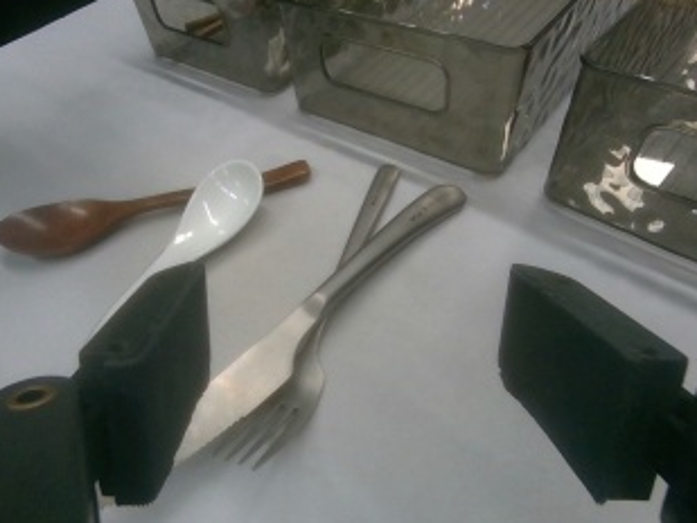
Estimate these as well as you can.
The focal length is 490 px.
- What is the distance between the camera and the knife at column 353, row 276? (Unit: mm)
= 233
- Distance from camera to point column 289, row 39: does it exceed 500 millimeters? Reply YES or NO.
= NO
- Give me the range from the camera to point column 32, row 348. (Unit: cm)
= 23.0
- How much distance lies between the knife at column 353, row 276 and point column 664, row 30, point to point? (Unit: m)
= 0.237
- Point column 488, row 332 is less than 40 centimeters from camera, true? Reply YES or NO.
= YES
